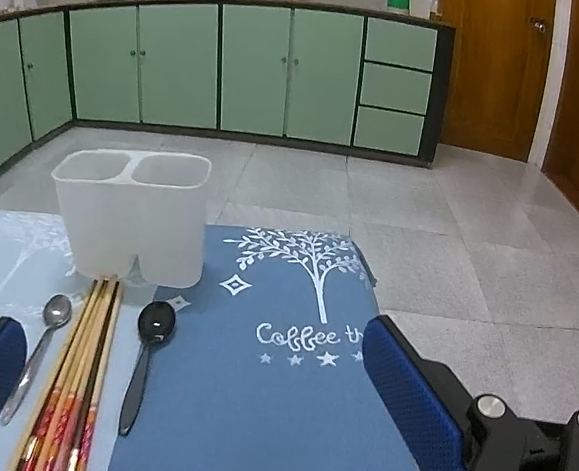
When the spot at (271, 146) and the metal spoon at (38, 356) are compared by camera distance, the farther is the spot at (271, 146).
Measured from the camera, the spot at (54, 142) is 2.0 metres away.
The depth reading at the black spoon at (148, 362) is 0.3 metres.
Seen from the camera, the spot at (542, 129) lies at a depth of 2.4 metres.
